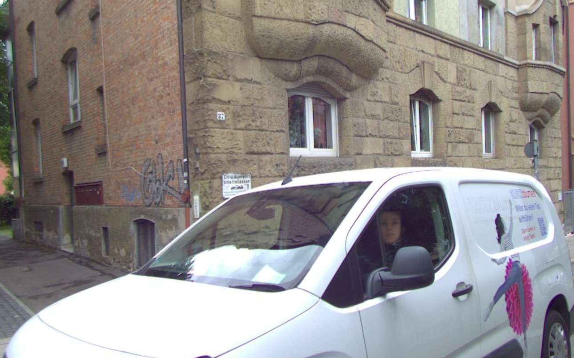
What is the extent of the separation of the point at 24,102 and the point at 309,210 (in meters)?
14.9

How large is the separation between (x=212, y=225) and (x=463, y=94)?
1134 cm

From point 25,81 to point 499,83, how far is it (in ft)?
51.8

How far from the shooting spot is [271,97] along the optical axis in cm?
783

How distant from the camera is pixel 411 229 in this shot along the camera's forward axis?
3075 mm

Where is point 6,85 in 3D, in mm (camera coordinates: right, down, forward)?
(-11191, -3591, 17308)

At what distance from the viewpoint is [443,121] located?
12.2 metres

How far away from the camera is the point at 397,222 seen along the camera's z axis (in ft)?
9.92

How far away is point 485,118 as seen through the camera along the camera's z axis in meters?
14.7

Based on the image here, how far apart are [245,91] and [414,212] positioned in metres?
5.00

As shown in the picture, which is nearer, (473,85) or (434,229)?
(434,229)

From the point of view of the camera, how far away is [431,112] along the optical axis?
1230 cm

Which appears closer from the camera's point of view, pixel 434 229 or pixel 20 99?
pixel 434 229

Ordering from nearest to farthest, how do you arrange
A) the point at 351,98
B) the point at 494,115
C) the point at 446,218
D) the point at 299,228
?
the point at 446,218
the point at 299,228
the point at 351,98
the point at 494,115

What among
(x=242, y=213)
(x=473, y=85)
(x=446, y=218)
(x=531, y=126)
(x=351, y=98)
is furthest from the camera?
(x=531, y=126)

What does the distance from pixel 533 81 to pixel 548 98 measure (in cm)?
109

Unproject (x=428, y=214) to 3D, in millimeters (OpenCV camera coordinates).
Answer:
(974, 238, 3127)

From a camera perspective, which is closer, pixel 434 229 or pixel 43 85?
pixel 434 229

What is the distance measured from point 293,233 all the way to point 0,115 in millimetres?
16236

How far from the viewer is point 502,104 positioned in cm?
1483

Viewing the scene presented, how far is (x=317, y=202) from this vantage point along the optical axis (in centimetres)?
309

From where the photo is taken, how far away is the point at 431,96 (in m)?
12.2

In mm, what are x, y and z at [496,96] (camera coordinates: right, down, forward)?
(6575, -2494, 14452)
